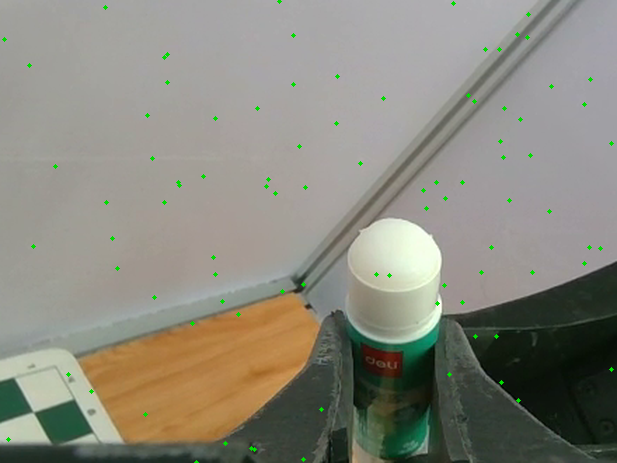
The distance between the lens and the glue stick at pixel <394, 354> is 11.6 cm.
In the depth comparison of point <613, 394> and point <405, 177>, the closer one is point <613, 394>.
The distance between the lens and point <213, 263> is 72.3 cm.
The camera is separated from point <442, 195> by 80.7 cm.
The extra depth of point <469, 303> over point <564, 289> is 60.2 cm.
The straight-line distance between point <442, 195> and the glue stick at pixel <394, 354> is 71.5 cm.
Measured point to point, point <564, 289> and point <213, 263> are 55.8 cm apart.
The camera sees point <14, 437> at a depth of 53.3 cm.
